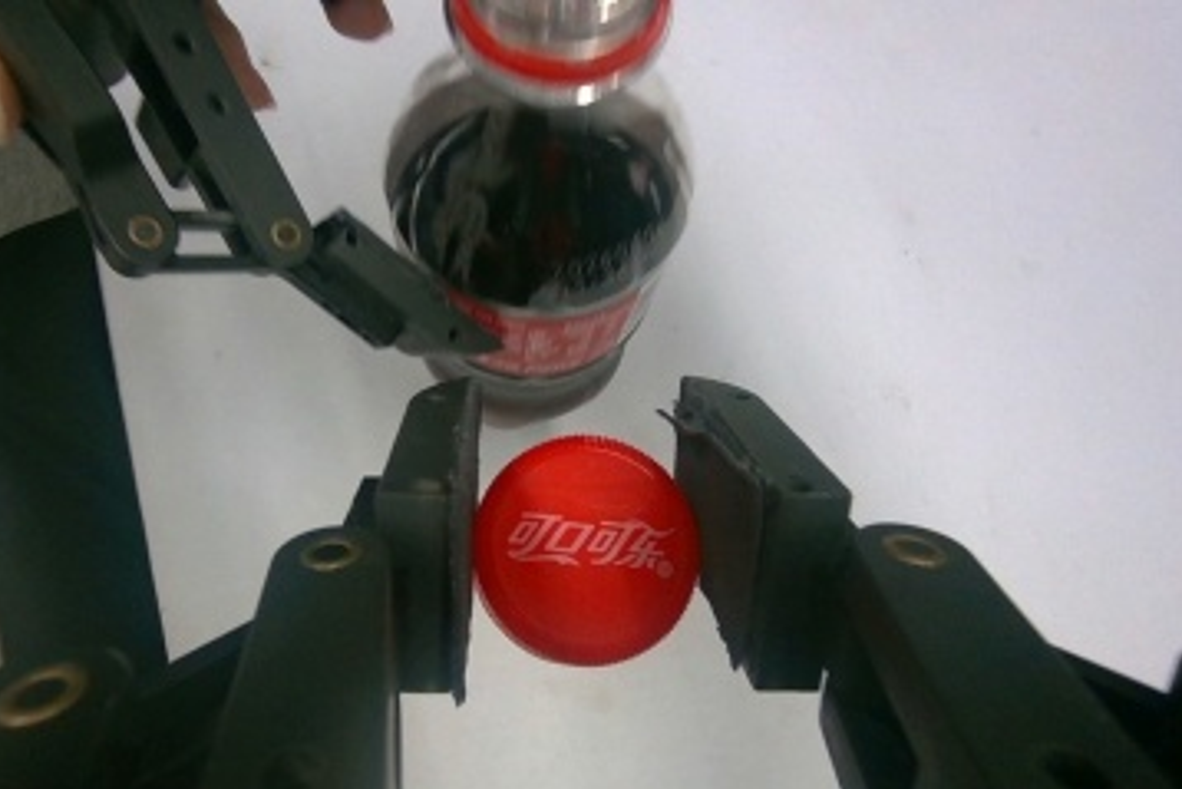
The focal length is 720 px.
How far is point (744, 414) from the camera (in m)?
0.084
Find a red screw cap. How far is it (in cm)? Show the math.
Position in the image: (582, 549)
Endpoints: (587, 437), (587, 665)
Span in the image = 665 - 437 = 228 px
True span: about 2.5 cm
Distance from the camera = focal length * true span / span in the image = 720 * 2.5 / 228 = 7.9 cm
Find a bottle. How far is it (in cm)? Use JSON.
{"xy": [533, 183], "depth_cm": 11.9}
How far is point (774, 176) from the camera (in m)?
0.292
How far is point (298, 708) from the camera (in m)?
0.049
